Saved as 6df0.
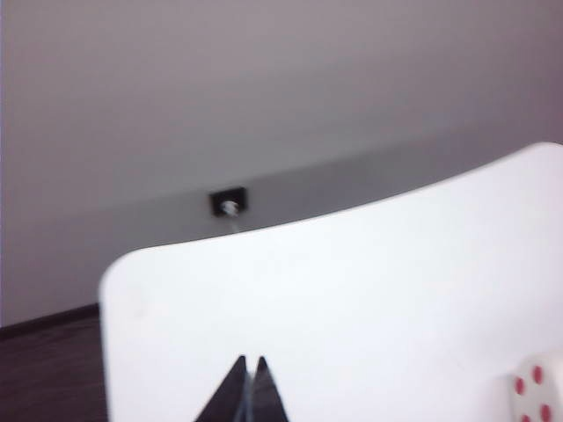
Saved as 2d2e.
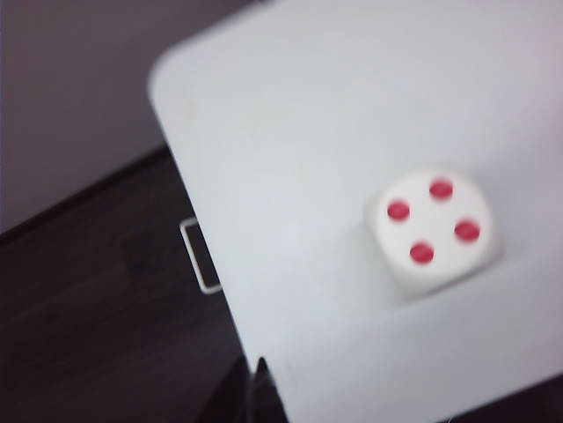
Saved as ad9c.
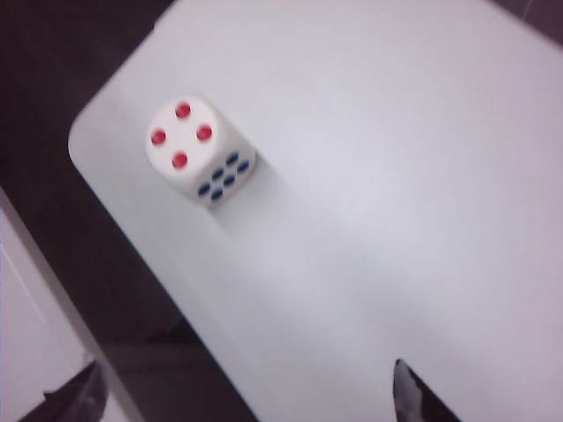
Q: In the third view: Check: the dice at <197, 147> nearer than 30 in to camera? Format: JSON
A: {"value": true}
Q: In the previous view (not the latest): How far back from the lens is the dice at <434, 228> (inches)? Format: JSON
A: {"value_in": 10.6}
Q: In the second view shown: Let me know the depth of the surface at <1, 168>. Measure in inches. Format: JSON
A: {"value_in": 41.3}
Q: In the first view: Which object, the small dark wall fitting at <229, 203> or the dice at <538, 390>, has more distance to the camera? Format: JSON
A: {"value": "small dark wall fitting"}
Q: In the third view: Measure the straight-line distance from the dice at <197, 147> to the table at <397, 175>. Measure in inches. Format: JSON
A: {"value_in": 7.7}
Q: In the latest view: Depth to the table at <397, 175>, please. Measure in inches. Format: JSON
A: {"value_in": 15.7}
